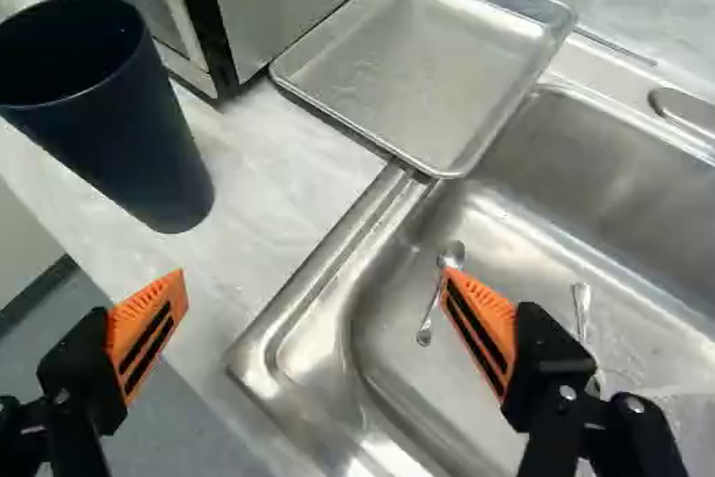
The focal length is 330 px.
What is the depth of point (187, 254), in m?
0.290
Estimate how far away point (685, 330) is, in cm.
42.8
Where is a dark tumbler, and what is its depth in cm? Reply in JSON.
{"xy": [70, 69], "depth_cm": 20.7}
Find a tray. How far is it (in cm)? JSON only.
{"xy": [425, 62], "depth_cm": 39.4}
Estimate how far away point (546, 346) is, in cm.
11.3
